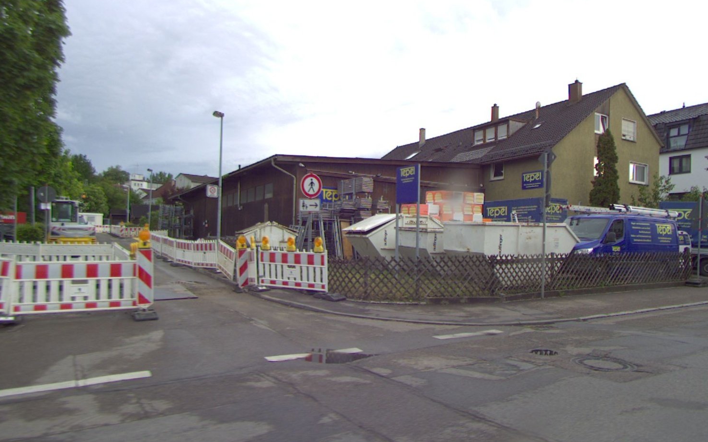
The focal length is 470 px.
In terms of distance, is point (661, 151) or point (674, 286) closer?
point (674, 286)

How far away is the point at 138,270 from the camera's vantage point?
8983 millimetres

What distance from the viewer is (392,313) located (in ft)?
31.1

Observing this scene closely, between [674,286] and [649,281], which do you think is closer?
[674,286]

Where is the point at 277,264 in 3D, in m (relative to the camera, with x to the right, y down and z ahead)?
(-1.99, 1.09, 12.20)

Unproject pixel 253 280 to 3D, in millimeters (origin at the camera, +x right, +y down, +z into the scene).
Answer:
(-2762, 1571, 12881)

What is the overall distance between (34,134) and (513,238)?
11.8 m

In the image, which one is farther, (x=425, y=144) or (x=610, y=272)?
(x=425, y=144)

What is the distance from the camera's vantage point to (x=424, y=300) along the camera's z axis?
1092 centimetres

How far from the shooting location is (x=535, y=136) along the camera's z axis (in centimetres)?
2880

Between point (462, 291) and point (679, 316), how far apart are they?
4.36 m

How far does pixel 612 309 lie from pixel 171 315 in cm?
944

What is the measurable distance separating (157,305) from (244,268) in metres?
3.54

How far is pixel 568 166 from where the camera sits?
27898 millimetres

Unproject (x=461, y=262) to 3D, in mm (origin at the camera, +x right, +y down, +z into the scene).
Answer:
(3185, 1190, 13942)

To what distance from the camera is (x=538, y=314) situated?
31.7 ft

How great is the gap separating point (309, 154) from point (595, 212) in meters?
13.8

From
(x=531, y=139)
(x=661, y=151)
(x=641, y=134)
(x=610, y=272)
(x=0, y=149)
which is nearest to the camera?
(x=0, y=149)

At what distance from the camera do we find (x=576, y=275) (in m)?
13.5

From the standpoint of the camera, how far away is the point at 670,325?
8.31 m

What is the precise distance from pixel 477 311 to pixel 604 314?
2.58m

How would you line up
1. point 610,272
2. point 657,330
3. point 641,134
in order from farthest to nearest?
point 641,134
point 610,272
point 657,330

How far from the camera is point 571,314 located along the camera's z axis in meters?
9.75
